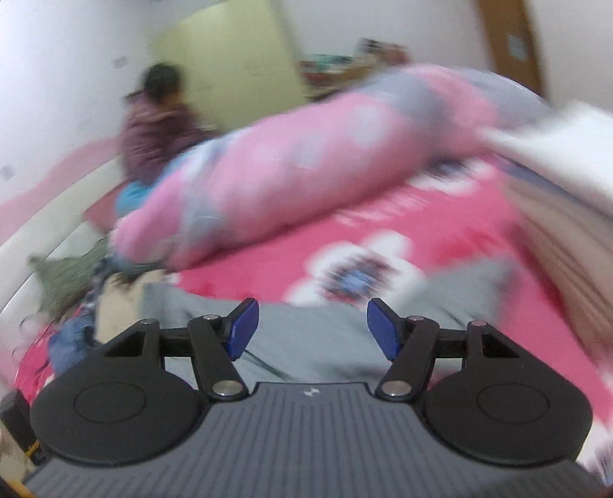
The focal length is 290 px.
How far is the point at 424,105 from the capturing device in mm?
603

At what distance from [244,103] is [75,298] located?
5.780ft

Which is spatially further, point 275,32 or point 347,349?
point 275,32

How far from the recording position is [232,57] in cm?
175.6

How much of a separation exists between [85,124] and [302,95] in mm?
1523

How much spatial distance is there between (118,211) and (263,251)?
23.07 inches

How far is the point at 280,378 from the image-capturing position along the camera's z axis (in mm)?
404

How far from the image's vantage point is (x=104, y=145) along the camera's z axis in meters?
1.324

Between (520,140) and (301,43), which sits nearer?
(520,140)

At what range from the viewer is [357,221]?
0.674 metres

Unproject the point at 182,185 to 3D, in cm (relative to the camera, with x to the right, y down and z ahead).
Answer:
(-33.6, -15.2, 68.5)

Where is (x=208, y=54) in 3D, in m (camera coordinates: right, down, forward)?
(-0.791, -1.460, 1.749)

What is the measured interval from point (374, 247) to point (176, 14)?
2.901 meters

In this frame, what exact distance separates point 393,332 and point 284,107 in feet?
7.036

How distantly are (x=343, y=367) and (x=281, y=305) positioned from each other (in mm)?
196

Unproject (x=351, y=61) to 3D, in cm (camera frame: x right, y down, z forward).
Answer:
(31.7, -145.4, 193.5)

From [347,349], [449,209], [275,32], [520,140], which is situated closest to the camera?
[520,140]

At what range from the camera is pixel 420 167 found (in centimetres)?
67.8

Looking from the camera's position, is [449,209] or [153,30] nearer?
[449,209]

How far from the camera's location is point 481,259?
43.7 cm

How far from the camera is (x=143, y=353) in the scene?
0.222 ft

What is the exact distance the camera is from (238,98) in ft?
6.346

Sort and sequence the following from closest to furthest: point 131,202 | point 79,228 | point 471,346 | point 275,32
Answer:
point 471,346 < point 131,202 < point 79,228 < point 275,32
